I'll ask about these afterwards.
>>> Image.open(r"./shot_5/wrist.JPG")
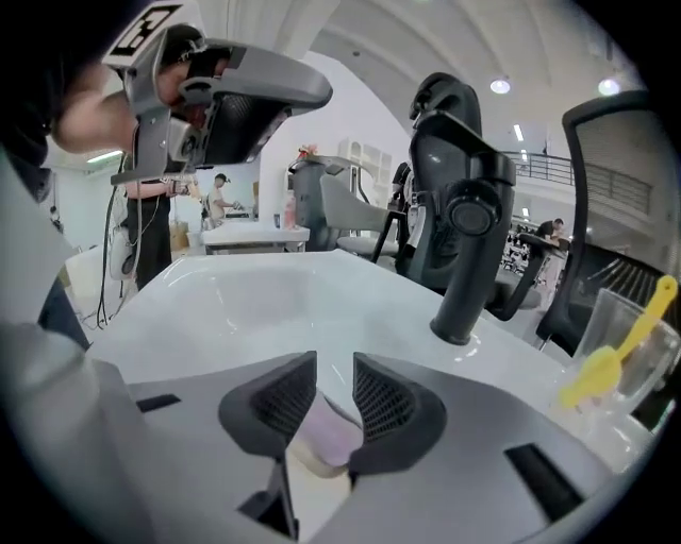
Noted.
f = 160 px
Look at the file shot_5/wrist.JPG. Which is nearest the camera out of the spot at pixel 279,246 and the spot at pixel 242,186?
The spot at pixel 279,246.

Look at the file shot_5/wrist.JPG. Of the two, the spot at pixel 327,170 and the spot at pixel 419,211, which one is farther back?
The spot at pixel 327,170.

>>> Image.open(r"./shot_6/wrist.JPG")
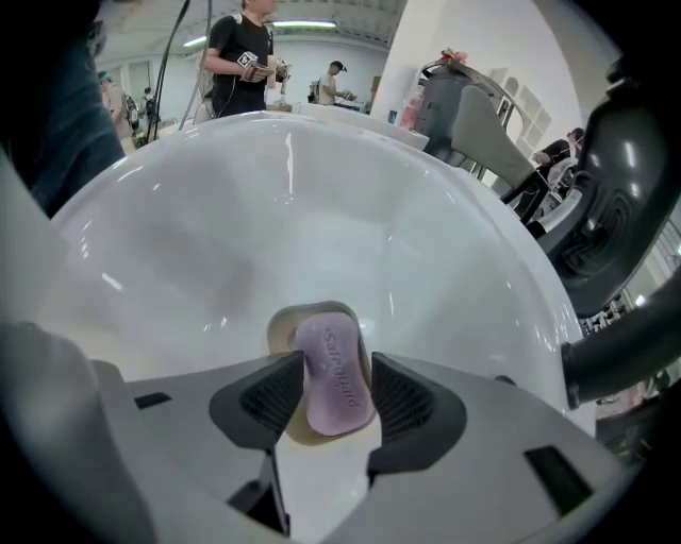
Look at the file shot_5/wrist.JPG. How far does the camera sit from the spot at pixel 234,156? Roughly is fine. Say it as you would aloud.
Eleven centimetres.

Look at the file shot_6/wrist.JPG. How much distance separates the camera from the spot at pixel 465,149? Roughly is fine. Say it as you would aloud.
Forty-one centimetres.

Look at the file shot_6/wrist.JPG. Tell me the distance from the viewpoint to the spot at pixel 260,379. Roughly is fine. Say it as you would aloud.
Seven centimetres.

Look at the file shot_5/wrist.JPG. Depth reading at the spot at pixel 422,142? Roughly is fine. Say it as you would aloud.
Forty-eight centimetres.

